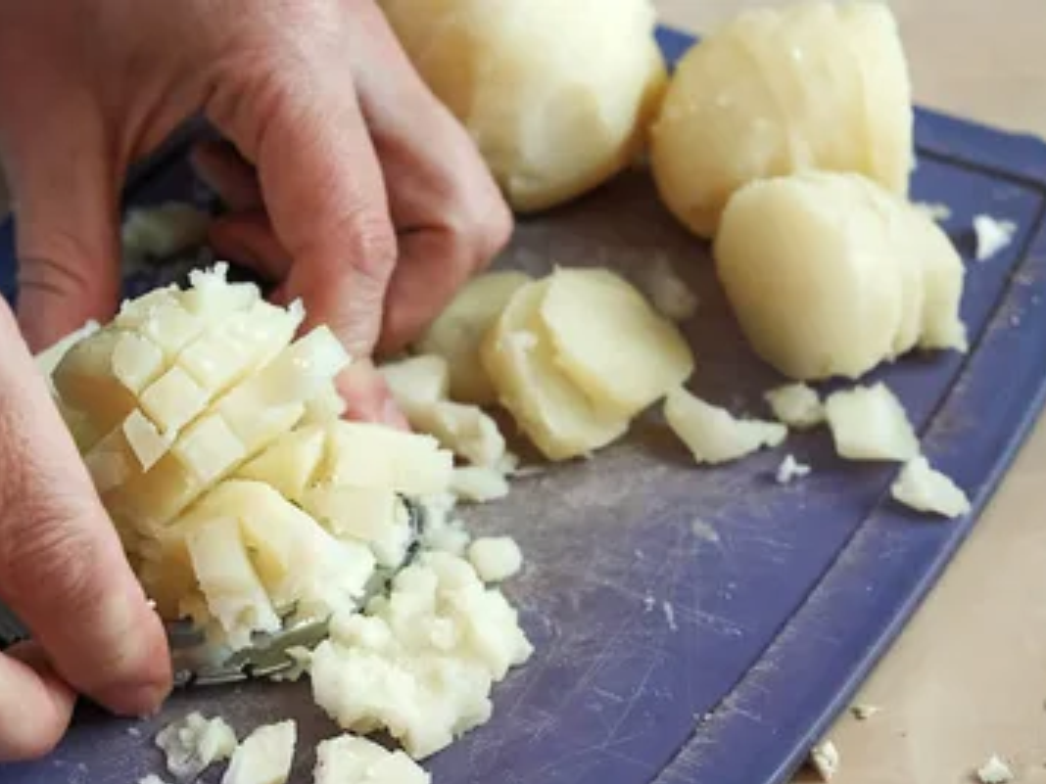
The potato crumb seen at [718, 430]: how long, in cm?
2.5 centimetres
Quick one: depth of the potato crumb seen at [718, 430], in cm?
67.3 centimetres
